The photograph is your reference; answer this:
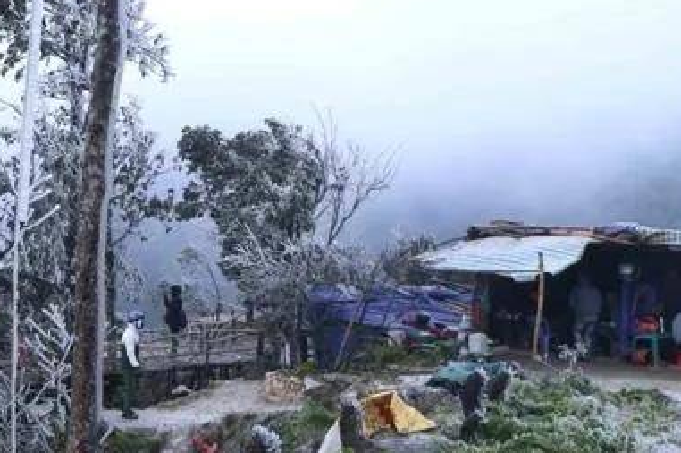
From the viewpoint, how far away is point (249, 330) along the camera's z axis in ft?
61.7

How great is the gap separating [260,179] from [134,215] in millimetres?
3999

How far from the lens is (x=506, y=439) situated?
8.68m

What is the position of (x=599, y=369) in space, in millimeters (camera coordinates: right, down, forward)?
(4373, 2425, 14476)

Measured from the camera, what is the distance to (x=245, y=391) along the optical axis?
14611 mm

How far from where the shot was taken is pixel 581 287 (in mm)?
15778

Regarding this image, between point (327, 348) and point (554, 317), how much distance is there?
4.42 meters

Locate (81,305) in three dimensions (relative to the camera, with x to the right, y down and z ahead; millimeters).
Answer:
(-1405, 427, 4444)

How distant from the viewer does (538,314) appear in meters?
14.7

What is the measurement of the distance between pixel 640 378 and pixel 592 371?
3.05 ft

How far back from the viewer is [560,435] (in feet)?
27.8

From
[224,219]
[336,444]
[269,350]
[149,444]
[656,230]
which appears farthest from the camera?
[224,219]

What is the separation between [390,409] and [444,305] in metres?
9.55

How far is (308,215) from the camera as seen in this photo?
2028cm

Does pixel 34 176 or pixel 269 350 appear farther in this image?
pixel 269 350

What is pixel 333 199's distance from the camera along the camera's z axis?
1896 centimetres

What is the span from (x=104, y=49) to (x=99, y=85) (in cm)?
20

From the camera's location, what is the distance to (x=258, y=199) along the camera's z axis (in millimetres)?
20926

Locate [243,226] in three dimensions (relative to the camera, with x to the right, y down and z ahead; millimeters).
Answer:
(-2436, 1, 20899)

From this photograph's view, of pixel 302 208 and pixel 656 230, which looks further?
pixel 302 208

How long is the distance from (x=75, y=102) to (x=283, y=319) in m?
5.99

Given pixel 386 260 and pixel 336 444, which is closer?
pixel 336 444

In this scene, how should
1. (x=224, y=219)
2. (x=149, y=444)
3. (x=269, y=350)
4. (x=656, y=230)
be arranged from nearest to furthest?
1. (x=149, y=444)
2. (x=656, y=230)
3. (x=269, y=350)
4. (x=224, y=219)
